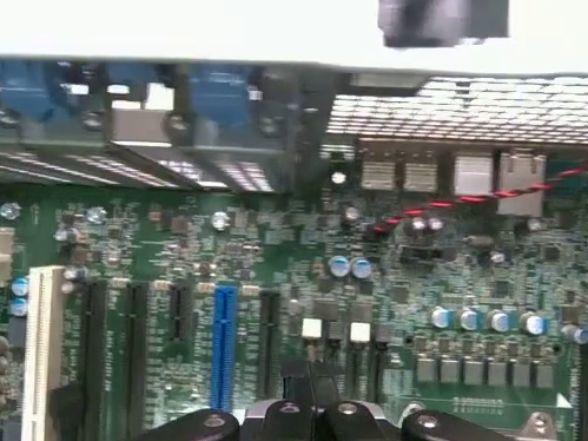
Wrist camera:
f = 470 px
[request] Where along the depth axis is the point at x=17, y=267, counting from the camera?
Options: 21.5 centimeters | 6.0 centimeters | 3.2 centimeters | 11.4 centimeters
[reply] 21.5 centimeters
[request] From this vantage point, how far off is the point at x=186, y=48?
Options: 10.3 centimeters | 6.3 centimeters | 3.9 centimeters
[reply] 6.3 centimeters
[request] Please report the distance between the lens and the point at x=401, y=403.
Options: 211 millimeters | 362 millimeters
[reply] 211 millimeters
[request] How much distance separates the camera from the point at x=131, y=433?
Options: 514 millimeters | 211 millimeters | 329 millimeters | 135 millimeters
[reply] 211 millimeters
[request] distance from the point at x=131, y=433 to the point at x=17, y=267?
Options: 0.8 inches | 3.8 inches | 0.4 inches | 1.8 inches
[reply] 3.8 inches
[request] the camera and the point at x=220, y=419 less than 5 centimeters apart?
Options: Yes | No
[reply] No
